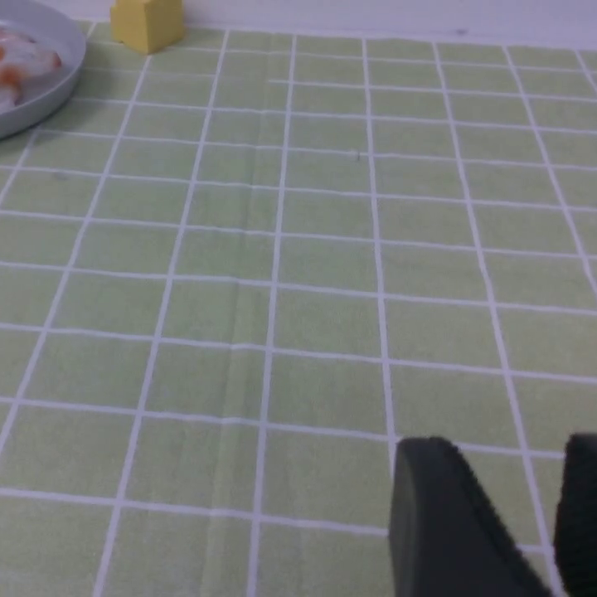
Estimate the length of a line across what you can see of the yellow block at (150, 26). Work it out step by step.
True size ≈ 4.9 cm
Endpoints: (111, 26), (183, 26)
Apparent size = 183 - 111 = 72 px
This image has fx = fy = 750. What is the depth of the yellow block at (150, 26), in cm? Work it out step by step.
Depth = focal length * true size / apparent size = 750 * 4.9 / 72 = 51.0 cm
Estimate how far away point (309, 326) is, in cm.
32.0
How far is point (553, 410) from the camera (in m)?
0.289
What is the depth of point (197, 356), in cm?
30.8
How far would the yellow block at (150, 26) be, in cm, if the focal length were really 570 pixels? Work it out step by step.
Depth = focal length * true size / apparent size = 570 * 4.9 / 72 = 38.8 cm
